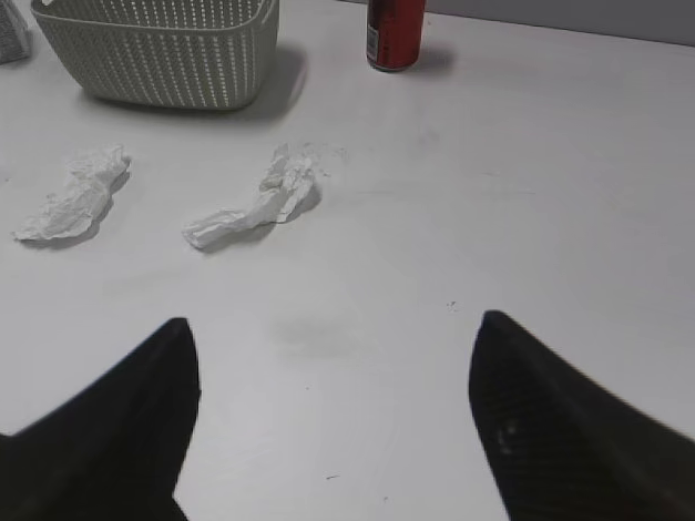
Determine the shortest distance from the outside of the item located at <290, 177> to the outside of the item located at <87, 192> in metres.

0.073

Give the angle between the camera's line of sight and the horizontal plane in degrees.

52

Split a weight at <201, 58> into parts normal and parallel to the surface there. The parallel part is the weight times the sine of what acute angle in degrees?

85

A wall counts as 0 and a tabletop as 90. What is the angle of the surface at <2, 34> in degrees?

5

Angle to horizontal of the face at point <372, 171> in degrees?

0

